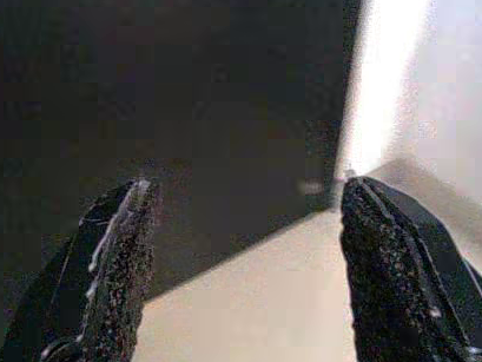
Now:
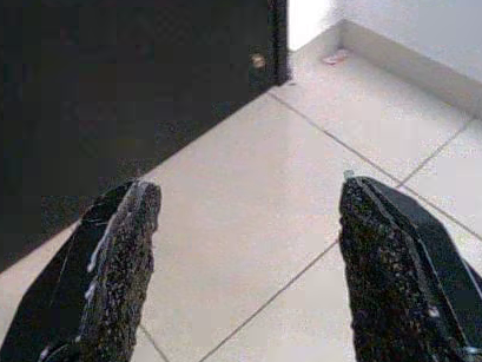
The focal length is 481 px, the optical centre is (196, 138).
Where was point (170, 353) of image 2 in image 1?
out of view
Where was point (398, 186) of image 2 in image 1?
hidden
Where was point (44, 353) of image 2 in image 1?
on the gripper
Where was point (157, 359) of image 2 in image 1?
out of view
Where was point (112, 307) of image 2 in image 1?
on the gripper
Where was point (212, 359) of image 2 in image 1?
out of view
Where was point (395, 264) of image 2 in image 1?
on the gripper
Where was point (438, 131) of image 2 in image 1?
out of view
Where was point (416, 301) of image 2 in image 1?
on the gripper
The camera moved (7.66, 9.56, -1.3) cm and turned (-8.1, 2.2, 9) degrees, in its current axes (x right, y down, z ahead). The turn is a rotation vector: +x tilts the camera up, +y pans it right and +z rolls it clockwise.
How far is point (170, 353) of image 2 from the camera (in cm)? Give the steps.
In image 1: out of view, so can't triangulate
Depth by eye ≈ 87.0 cm
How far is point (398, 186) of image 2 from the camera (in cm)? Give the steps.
In image 1: hidden, so can't triangulate
Depth by eye ≈ 102.4 cm
